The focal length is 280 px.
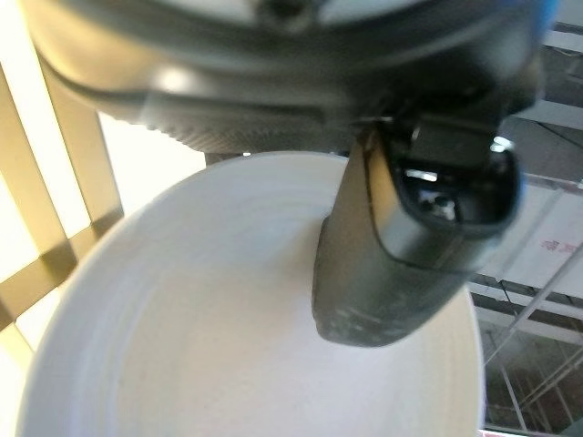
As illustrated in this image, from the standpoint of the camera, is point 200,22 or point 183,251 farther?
point 183,251

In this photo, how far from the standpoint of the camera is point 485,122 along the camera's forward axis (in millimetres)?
43

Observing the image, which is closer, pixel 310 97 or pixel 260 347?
pixel 310 97

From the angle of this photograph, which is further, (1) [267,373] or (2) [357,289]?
(1) [267,373]

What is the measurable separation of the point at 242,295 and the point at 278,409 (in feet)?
0.16

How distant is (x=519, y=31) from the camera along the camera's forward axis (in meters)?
0.04

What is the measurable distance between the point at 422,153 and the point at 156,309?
78mm

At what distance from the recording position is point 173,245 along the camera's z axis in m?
0.08

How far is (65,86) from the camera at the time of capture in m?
0.06

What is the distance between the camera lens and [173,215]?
71 mm

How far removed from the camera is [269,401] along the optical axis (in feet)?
0.34

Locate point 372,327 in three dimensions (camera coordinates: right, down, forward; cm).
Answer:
(1.7, 2.4, 6.8)

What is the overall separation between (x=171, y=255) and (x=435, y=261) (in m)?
0.07

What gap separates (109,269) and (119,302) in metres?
0.01

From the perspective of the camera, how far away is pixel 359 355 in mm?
111

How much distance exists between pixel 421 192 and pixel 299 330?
7.7 centimetres

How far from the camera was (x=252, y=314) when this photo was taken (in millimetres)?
99

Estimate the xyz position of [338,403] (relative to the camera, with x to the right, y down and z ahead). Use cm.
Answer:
(1.4, 7.0, 11.3)

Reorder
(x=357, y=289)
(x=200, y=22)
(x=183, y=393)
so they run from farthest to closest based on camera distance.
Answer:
(x=183, y=393) → (x=357, y=289) → (x=200, y=22)

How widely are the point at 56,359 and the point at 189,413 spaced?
0.157 ft

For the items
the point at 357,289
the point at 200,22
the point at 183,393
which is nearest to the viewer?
the point at 200,22

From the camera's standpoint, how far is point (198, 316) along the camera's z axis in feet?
0.30

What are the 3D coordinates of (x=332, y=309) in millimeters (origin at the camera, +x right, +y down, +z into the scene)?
(8, 21, 75)
